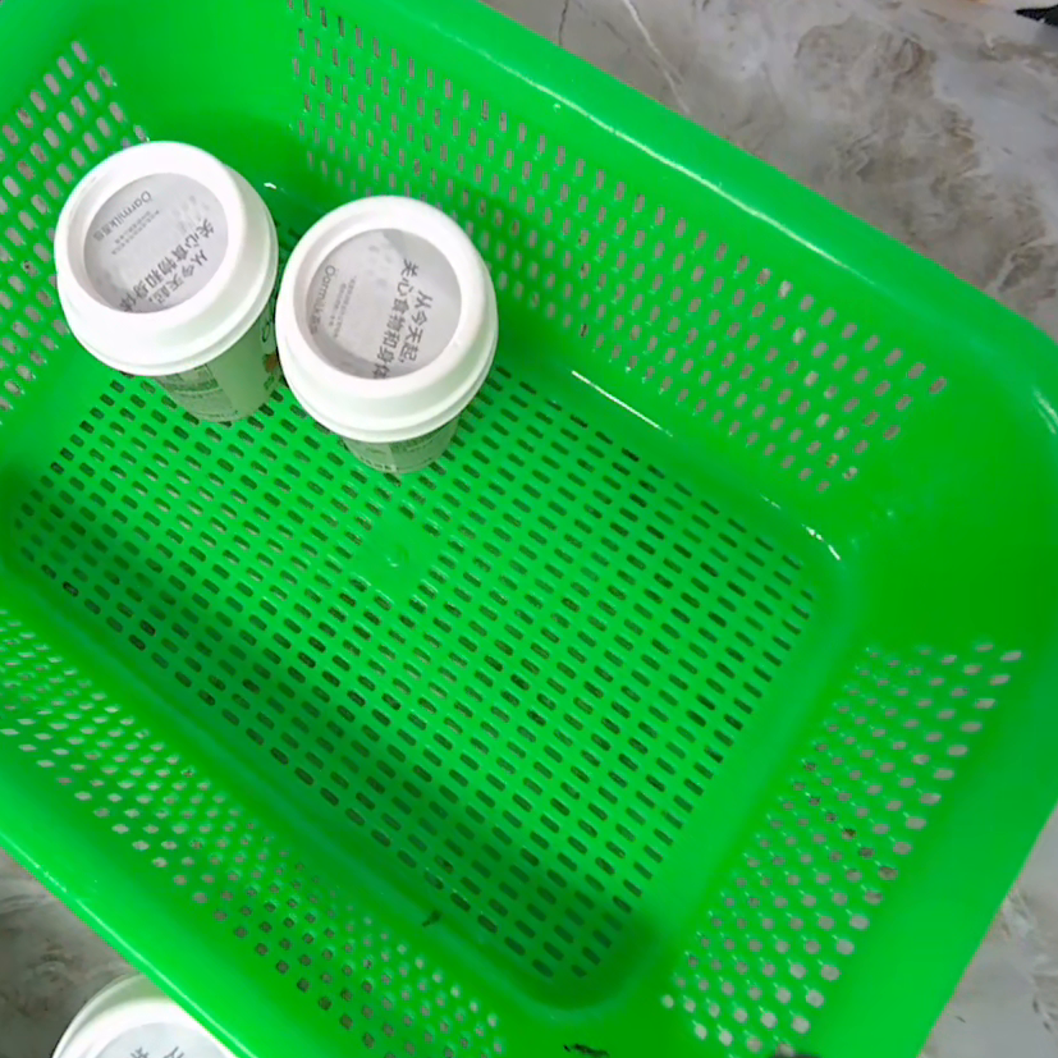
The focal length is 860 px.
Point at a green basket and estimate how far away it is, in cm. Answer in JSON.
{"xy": [545, 768], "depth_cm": 31.1}
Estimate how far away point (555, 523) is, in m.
0.33
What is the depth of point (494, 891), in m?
0.30
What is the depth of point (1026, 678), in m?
0.22
